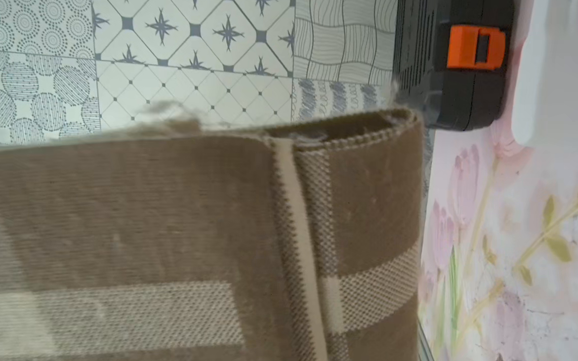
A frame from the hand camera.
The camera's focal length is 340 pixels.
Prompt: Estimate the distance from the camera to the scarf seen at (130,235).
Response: 0.136 m

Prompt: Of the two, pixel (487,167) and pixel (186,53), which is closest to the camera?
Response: pixel (487,167)

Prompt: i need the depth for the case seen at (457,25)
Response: 0.318 m

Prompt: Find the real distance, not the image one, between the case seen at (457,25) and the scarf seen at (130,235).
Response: 0.330 m

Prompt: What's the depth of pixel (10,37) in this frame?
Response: 0.672 m

